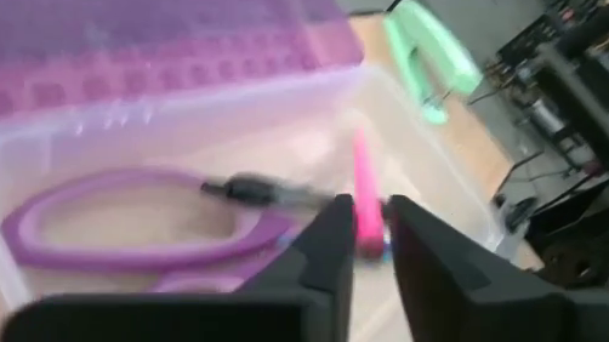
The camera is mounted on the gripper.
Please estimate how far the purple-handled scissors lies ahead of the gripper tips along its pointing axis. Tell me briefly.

Estimated 3.0 centimetres.

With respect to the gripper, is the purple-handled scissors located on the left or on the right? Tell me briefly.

That's left.

